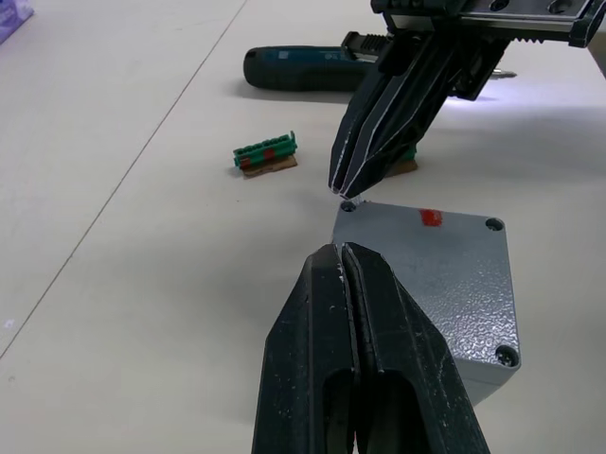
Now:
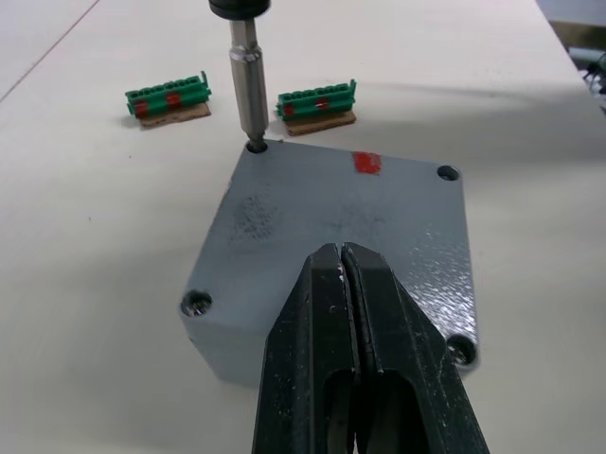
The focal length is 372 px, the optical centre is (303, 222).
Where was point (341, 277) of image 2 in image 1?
on the gripper
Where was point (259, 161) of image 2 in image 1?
[351, 218]
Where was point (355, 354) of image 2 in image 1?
on the gripper
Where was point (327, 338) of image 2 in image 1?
on the gripper
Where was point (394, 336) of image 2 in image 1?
on the gripper
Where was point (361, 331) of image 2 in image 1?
on the gripper
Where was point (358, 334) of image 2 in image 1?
on the gripper
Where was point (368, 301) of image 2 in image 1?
on the gripper
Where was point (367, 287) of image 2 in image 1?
on the gripper
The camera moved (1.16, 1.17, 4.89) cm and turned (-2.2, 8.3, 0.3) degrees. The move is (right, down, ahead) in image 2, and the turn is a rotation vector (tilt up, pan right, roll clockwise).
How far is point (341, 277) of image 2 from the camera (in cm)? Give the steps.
Match in image 1: it moves with the camera, so can't triangulate
Depth ≈ 8.5 cm
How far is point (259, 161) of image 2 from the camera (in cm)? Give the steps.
Match in image 1: (351, 218)
Lens distortion: small
Without the rotation = (351, 218) rotated by (2.2, -8.3, -0.3) degrees = (297, 204)
Parallax in y = 204 - 161 = 43 px
Pixels from centre = 204 - 222 = -18 px
Depth = (focal length · move down - pixels from centre · move ahead) / parallax = (372 · 1.17 - (-18) · 4.89) / 43 = (435.24 - (-88.02)) / 43 = 523.26 / 43 = 12.2 cm
